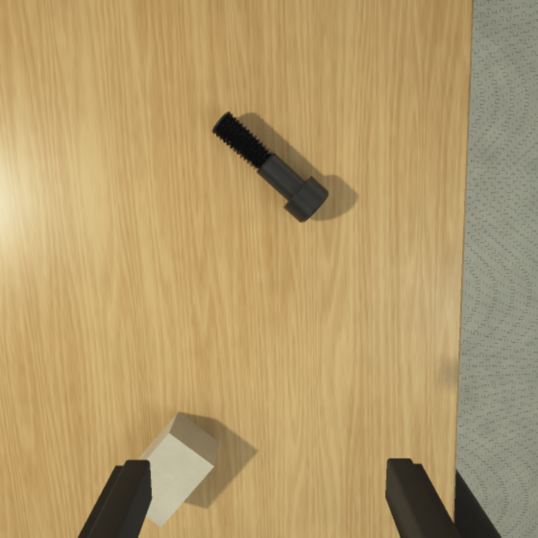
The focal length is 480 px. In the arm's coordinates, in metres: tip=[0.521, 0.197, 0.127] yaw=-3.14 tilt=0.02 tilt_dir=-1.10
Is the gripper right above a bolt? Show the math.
Bolt: at (273, 169)
Spot straight below the gripper: (270, 343)
Error right in the image ≈ 0.002 m
Error up in the image ≈ 0.108 m
Image right, in the arm's axes = (cos(yaw), sin(yaw)) = (cos(-3.14), sin(-3.14)) = (-1.000, -0.002)
Image up, in the arm's axes = (-sin(yaw), cos(yaw)) = (0.002, -1.000)
Move = error right × image right + error up × image up = 0.002 × (-1.000, -0.002) + 0.108 × (0.002, -1.000) = (-0.002, -0.108) m
Target = tip + move = (0.521, 0.197) + (-0.002, -0.108) = (0.519, 0.089) m
Distance to move = √((-0.002)² + (-0.108)²) = 0.108 m
Lined up (within 0.02 m)? 0.108 ≥ 0.02, so no
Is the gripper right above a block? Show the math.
Block: at (177, 465)
Spot straight below the gripper: (270, 343)
Error right in the image ≈ -0.056 m
Error up in the image ≈ -0.068 m
Image right, in the arm's axes = (cos(yaw), sin(yaw)) = (cos(-3.14), sin(-3.14)) = (-1.000, -0.002)
Image up, in the arm's axes = (-sin(yaw), cos(yaw)) = (0.002, -1.000)
Move = error right × image right + error up × image up = -0.056 × (-1.000, -0.002) + (-0.068) × (0.002, -1.000) = (0.056, 0.068) m
Target = tip + move = (0.521, 0.197) + (0.056, 0.068) = (0.577, 0.265) m
Distance to move = √(0.056² + 0.068²) = 0.088 m
Lined up (within 0.02 m)? 0.088 ≥ 0.02, so no
